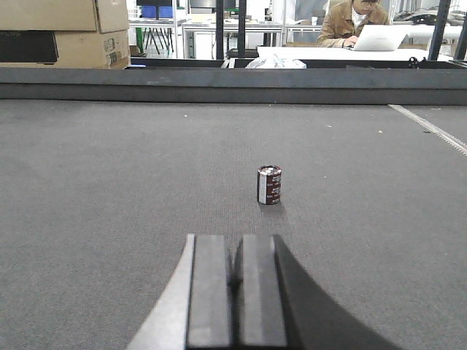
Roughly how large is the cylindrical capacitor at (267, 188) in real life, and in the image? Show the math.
Physical span ≈ 4.7 cm
Edge pixels: (267, 204), (269, 165)
Span in pixels = sqrt((269 - 267)^2 + (204 - 165)^2) = 39 px
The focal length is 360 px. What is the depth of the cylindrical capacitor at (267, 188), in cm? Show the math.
Depth = focal length * physical span / span in pixels = 360 * 4.7 / 39 = 43.4 cm
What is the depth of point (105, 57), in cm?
91.9
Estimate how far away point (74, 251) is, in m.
0.364
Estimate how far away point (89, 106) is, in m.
0.864
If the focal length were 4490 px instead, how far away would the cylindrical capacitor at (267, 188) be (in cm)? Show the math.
Depth = focal length * physical span / span in pixels = 4490 * 4.7 / 39 = 541.1 cm
